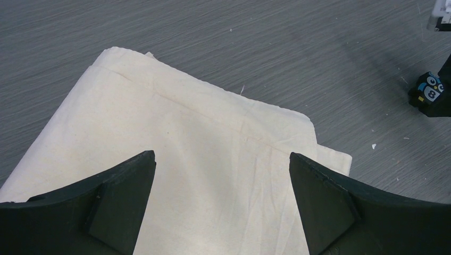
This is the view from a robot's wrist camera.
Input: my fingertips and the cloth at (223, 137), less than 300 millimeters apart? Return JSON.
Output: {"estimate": true}
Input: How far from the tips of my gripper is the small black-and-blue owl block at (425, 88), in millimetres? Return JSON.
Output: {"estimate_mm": 444}
